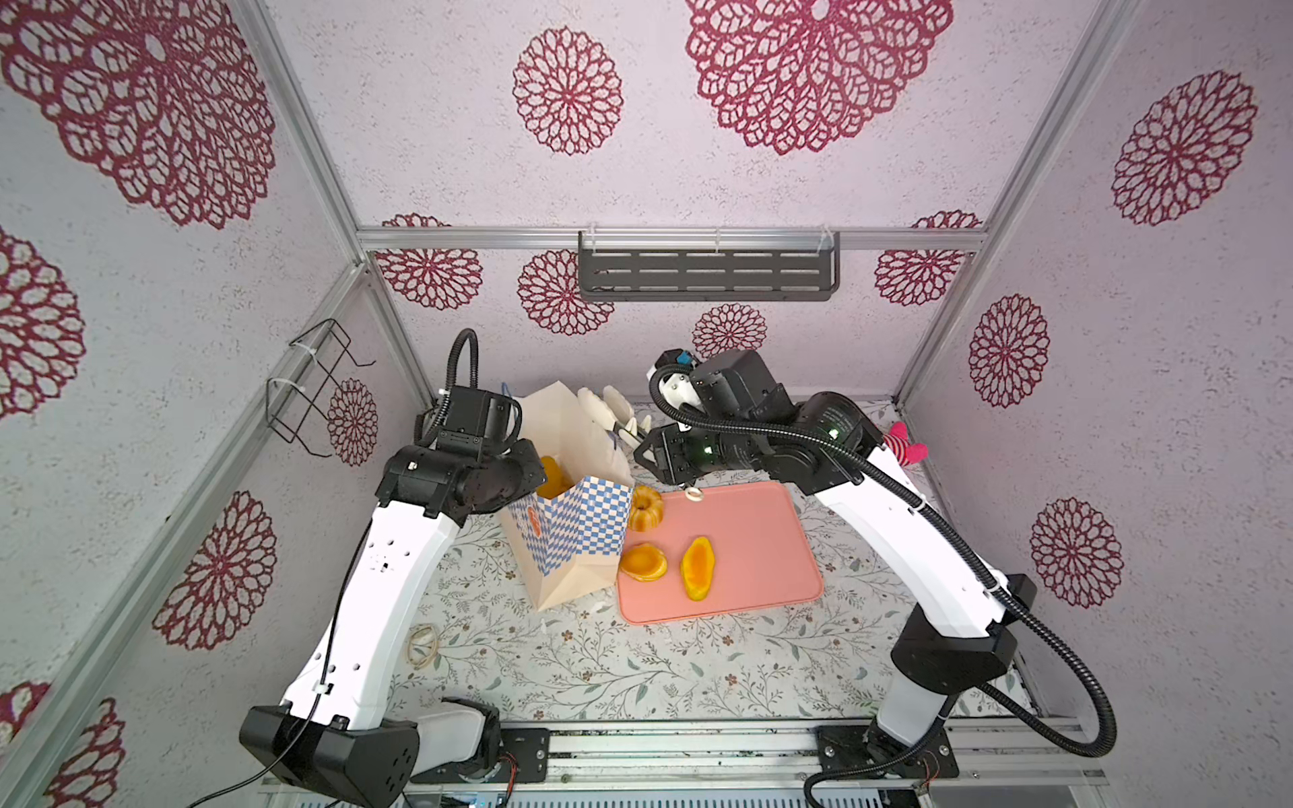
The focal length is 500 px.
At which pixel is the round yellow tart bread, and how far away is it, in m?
(644, 562), 0.907 m
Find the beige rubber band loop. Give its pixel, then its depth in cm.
(411, 634), 85.8 cm
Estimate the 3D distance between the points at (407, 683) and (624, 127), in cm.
97.9
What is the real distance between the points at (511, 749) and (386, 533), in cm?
49.0
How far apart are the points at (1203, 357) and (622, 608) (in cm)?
87.3
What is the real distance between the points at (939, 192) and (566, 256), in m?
0.70
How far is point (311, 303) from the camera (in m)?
0.86
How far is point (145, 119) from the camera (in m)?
0.56
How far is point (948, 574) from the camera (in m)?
0.43
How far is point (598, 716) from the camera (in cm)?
79.5
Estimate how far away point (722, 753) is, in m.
0.77
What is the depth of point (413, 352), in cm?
115.9
